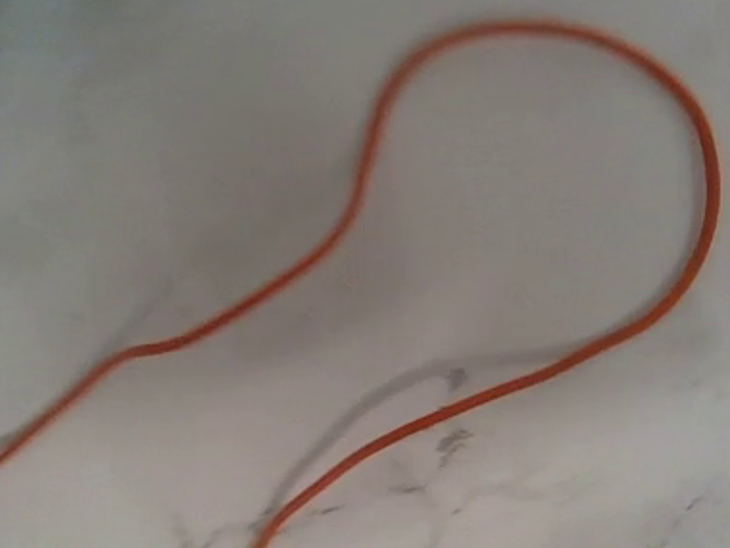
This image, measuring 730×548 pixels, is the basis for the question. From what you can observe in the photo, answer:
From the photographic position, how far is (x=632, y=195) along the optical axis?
0.121 m

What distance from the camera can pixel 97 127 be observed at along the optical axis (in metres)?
0.122

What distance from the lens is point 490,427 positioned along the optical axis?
0.123 metres

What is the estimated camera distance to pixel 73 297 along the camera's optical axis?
12.3 centimetres

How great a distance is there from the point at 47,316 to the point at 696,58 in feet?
0.360

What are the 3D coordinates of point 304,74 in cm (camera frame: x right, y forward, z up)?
(-1.0, 12.1, 3.1)

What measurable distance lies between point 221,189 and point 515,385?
0.185ft

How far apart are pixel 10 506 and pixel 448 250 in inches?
3.43

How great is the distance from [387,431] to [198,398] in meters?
0.032

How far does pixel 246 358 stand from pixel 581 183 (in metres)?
0.059

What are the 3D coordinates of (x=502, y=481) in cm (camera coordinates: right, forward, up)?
(2.2, 12.3, -3.4)

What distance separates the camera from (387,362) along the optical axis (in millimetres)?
123

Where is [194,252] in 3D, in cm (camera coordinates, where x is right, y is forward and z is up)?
(-2.8, 12.3, 0.3)

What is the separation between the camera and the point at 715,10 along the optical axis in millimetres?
120

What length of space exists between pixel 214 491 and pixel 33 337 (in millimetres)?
40

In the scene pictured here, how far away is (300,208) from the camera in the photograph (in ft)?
0.401

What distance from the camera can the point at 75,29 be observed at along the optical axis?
121 mm

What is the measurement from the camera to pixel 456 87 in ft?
0.397
